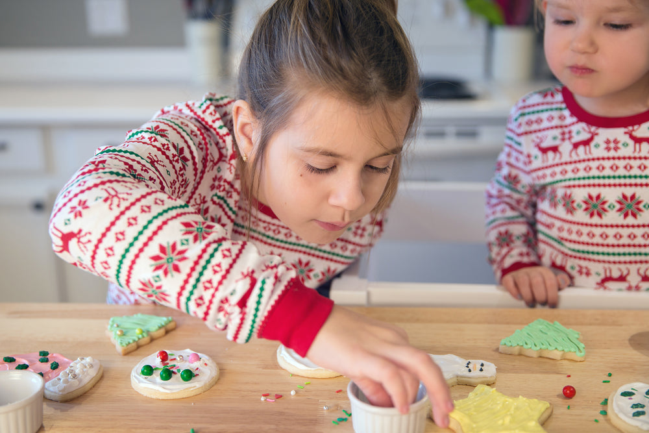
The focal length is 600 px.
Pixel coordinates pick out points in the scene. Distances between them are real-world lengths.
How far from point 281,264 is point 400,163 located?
432mm

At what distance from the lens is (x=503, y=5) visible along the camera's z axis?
2.25 metres

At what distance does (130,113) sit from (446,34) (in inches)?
51.5

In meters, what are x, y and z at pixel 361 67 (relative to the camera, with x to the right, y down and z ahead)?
(0.05, -0.19, 0.75)

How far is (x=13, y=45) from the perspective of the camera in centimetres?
242

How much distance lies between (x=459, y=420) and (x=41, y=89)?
2.13 meters

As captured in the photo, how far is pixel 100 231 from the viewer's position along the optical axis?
598mm

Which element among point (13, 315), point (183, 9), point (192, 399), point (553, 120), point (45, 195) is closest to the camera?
point (192, 399)

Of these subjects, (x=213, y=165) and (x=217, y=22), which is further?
(x=217, y=22)

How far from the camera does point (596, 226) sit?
114 cm

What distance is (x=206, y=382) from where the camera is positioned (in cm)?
70

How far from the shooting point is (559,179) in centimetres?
116

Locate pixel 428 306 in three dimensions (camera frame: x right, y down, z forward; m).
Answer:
(0.16, 0.14, 0.92)

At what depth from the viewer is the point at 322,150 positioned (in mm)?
739

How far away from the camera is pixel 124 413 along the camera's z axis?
0.66 m

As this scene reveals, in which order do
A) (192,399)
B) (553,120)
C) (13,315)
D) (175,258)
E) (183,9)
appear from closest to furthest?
(175,258), (192,399), (13,315), (553,120), (183,9)

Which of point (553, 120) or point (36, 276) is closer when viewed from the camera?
point (553, 120)

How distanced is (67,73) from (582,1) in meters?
2.07

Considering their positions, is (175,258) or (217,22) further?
(217,22)

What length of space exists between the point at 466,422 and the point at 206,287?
11.9 inches

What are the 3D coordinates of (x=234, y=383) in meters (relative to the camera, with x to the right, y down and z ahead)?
(-0.11, 0.20, 0.72)

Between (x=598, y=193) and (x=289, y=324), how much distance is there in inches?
31.3

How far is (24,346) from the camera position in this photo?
794 millimetres
